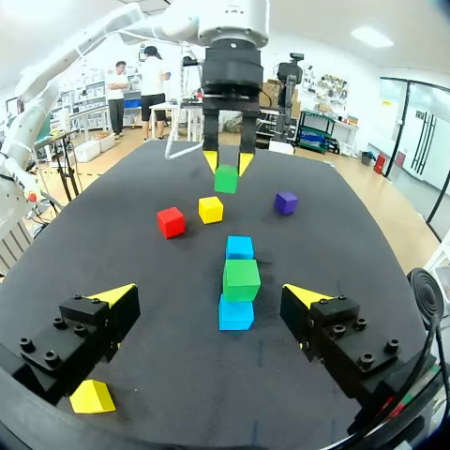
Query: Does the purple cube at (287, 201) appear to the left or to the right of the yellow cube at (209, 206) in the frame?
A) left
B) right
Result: B)
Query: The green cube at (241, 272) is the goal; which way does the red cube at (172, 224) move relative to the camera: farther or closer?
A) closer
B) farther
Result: A)
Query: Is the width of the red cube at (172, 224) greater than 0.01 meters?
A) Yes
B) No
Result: A)
